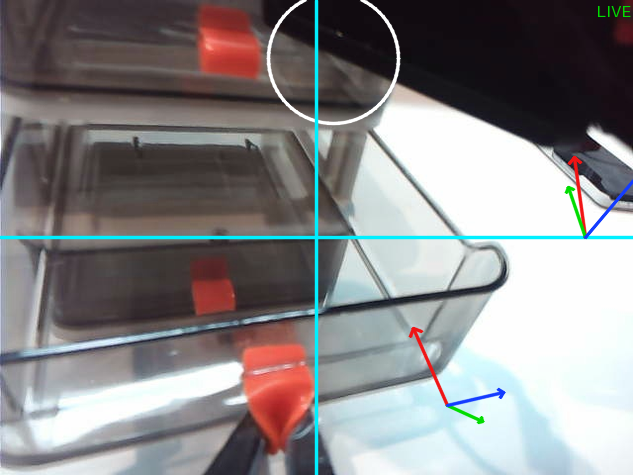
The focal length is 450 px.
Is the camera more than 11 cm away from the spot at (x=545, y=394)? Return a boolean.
true
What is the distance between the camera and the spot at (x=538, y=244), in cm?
31 cm
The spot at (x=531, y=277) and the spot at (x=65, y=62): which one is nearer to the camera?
the spot at (x=65, y=62)
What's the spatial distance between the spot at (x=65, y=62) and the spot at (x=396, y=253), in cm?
19 cm
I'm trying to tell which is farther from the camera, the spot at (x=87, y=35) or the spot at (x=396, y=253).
the spot at (x=396, y=253)
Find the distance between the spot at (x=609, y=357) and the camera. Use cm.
23 cm
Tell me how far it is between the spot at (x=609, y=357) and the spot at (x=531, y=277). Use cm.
6 cm
